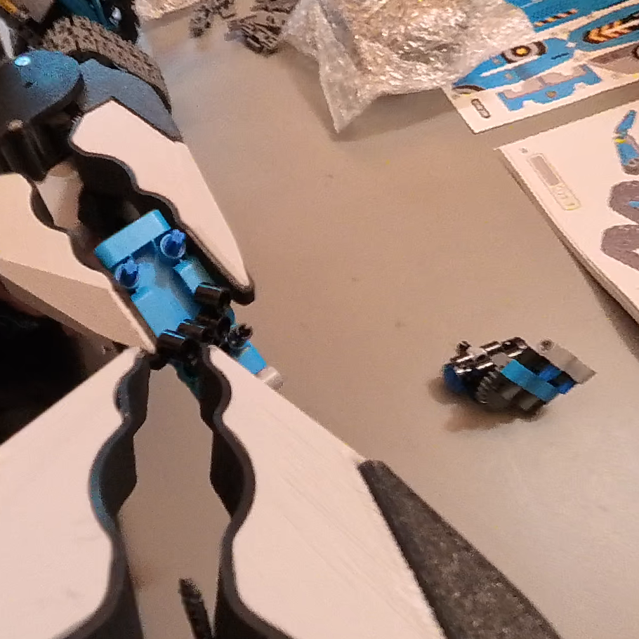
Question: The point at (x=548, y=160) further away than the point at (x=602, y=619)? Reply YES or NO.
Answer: YES.

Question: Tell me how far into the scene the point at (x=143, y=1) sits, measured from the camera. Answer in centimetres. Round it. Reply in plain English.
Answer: The z-distance from the camera to the point at (x=143, y=1) is 52 centimeters.

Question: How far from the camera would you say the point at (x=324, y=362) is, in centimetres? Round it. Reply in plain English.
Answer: The point at (x=324, y=362) has a depth from the camera of 33 centimeters.

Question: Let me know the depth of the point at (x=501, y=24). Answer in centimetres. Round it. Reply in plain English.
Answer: Judging by eye, the point at (x=501, y=24) is 42 centimeters from the camera.

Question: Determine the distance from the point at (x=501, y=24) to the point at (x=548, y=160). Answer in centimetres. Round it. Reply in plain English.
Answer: A straight line from the point at (x=501, y=24) to the point at (x=548, y=160) would be 9 centimeters long.

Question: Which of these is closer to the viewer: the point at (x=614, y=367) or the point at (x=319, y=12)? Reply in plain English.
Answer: Of the point at (x=319, y=12) and the point at (x=614, y=367), the one nearer the lens is the point at (x=614, y=367).

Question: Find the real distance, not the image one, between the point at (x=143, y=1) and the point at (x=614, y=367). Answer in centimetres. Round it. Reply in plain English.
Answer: As the crow flies, the point at (x=143, y=1) to the point at (x=614, y=367) is 47 centimeters.

